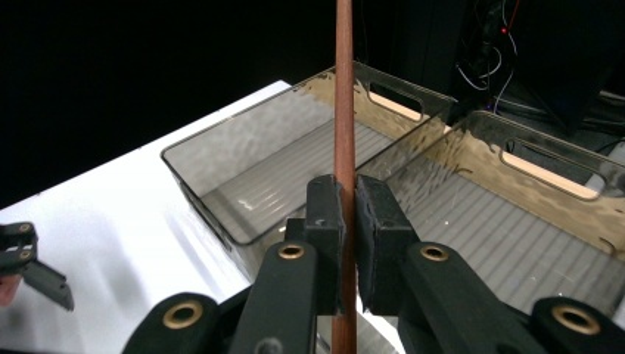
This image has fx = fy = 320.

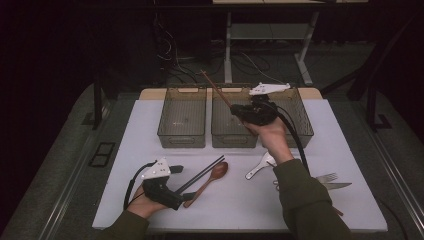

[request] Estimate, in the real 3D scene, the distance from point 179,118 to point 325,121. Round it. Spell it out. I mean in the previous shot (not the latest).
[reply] Sixty-seven centimetres.
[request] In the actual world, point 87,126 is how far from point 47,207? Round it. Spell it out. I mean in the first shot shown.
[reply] Fifty centimetres.
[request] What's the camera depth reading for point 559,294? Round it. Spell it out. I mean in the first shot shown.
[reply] Twenty-five centimetres.
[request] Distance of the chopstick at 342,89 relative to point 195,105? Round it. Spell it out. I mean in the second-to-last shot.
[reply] Ninety-six centimetres.
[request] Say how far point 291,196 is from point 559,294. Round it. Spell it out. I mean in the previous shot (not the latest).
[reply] Twenty-five centimetres.
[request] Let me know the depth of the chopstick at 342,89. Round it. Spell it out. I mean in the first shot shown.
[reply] Thirteen centimetres.
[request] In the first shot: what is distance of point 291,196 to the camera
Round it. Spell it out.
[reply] Thirty-five centimetres.
